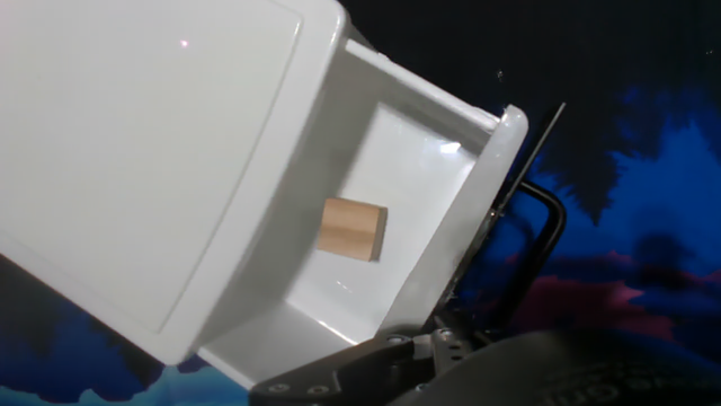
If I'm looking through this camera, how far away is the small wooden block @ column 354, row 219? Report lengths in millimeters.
Roughly 272 mm
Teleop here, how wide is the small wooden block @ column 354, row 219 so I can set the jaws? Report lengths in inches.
Roughly 1.3 in
